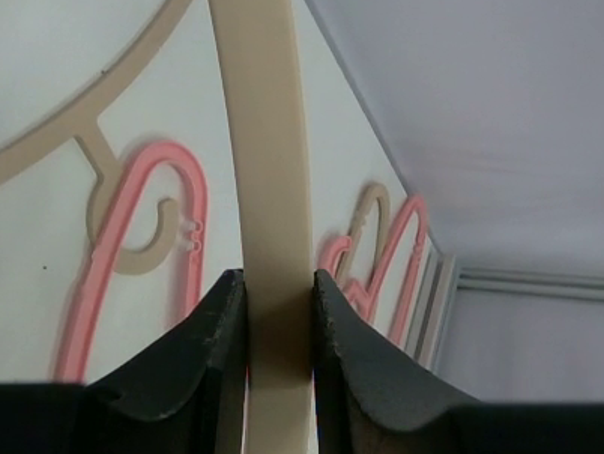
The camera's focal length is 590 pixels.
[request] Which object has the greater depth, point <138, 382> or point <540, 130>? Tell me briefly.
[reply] Point <540, 130> is deeper.
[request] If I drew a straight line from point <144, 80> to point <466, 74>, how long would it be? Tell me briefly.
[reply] It comes to 14.9 in.
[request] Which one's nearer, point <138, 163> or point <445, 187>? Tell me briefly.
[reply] Point <138, 163> is nearer.
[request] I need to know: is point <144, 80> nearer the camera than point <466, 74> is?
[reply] yes
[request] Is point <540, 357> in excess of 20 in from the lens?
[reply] yes
